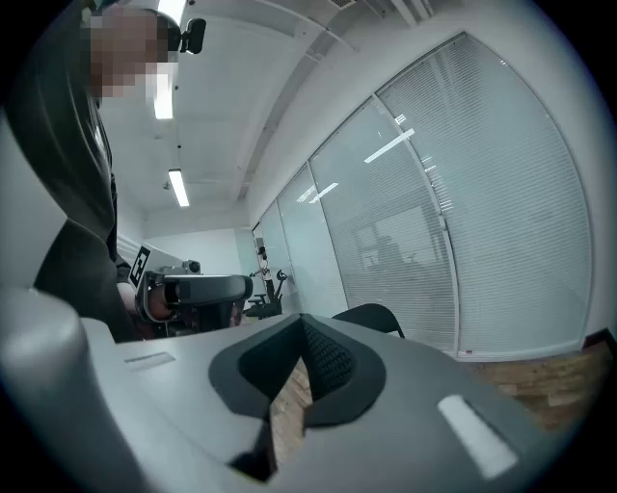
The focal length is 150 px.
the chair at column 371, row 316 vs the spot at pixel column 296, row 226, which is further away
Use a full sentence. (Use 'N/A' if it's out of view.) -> Seen from the camera, of the chair at column 371, row 316 and the spot at pixel column 296, row 226 the further one is the spot at pixel column 296, row 226.
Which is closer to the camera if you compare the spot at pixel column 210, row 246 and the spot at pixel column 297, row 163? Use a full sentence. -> Comparing how far the spot at pixel column 210, row 246 and the spot at pixel column 297, row 163 are from the camera, the nearer is the spot at pixel column 297, row 163.
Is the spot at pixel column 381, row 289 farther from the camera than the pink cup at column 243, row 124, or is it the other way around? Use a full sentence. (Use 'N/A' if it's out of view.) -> N/A
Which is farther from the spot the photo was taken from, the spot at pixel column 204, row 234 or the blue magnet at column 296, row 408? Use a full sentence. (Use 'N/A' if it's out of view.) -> N/A
